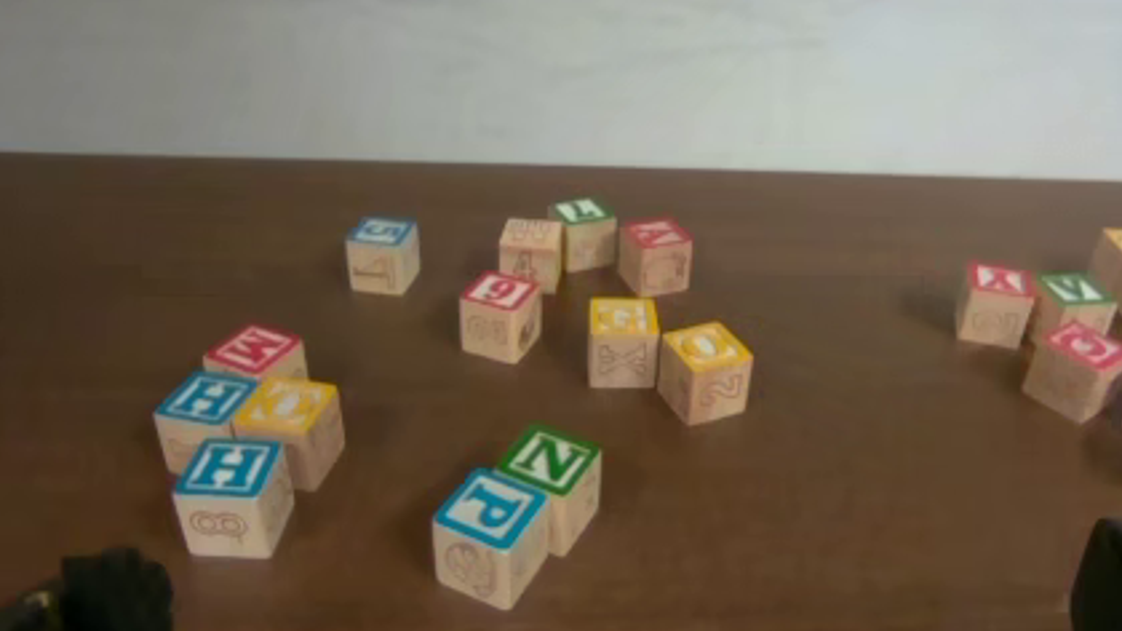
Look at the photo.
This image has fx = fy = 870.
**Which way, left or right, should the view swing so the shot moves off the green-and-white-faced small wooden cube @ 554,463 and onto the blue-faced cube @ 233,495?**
left

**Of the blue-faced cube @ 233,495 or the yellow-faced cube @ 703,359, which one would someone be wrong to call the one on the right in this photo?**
the blue-faced cube

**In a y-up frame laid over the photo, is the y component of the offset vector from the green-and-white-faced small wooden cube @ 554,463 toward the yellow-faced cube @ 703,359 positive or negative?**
positive

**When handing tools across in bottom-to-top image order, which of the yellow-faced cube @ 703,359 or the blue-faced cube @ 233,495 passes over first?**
the blue-faced cube

